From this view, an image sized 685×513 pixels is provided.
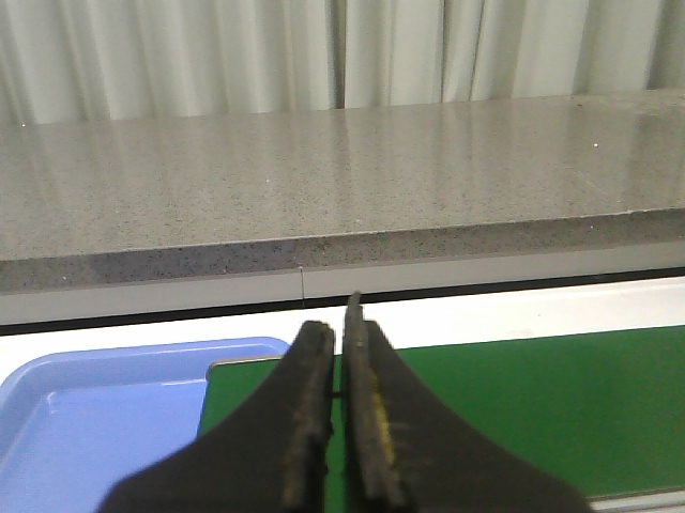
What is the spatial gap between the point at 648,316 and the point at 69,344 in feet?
2.06

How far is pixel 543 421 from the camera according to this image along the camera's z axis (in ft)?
1.18

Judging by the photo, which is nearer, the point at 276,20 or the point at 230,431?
the point at 230,431

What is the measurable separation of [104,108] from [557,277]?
98.1 centimetres

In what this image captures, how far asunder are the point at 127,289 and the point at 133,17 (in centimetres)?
71.9

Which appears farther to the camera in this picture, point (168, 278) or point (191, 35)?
point (191, 35)

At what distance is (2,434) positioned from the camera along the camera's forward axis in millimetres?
442

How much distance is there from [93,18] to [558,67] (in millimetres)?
954

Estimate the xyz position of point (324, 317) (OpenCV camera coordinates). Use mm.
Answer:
(-21, 97, 598)

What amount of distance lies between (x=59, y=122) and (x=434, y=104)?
809 mm

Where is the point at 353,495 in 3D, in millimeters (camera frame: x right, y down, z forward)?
(2, 40, 81)

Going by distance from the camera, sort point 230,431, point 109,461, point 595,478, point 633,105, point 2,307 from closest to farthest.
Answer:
point 230,431 → point 595,478 → point 109,461 → point 2,307 → point 633,105

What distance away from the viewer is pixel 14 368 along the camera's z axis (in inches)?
21.22

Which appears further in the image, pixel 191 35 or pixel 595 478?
pixel 191 35

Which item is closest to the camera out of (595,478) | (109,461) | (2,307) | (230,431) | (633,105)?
(230,431)

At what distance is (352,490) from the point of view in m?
0.08

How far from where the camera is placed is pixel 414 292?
62.5cm

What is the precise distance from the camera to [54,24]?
41.96 inches

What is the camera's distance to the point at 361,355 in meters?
0.10

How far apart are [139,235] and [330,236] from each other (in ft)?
0.72

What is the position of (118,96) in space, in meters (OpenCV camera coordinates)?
(-0.474, -0.287, 1.113)

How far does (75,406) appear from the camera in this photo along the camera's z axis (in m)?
0.49

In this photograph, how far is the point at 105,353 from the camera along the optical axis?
19.99 inches
